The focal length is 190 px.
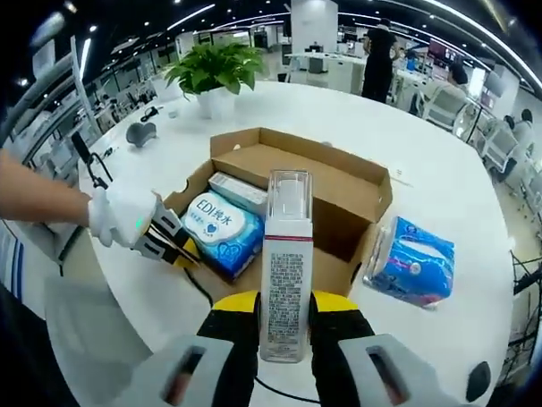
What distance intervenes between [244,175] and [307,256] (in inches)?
8.96

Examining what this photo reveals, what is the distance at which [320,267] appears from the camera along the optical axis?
0.27 metres

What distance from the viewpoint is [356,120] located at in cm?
58.5

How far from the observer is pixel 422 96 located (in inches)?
53.79

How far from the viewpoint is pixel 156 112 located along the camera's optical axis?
0.89 meters

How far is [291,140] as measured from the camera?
1.276ft

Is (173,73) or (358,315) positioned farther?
(173,73)

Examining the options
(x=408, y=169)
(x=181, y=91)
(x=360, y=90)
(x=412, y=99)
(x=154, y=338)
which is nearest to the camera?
(x=154, y=338)

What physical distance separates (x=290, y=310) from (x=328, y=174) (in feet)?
0.90

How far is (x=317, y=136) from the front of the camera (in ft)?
1.68

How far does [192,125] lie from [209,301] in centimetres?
64.6

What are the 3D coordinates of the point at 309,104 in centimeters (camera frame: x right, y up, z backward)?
(15.3, 41.3, -69.5)

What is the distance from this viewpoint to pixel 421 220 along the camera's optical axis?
0.30 meters

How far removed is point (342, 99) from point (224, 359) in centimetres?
94.2

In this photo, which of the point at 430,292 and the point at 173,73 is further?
the point at 173,73

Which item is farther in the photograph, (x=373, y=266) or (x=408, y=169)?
(x=408, y=169)

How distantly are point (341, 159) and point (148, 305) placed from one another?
45.3 cm

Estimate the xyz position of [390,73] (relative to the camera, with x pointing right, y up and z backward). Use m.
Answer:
(1.532, 1.728, -1.663)

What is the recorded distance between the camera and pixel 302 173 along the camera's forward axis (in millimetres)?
110

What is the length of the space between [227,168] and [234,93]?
16.85 inches

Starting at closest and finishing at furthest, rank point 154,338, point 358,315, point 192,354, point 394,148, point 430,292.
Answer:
point 192,354, point 358,315, point 430,292, point 154,338, point 394,148

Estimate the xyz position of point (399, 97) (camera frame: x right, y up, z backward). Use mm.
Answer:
(1847, 1585, -1959)

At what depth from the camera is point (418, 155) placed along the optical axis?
442 millimetres
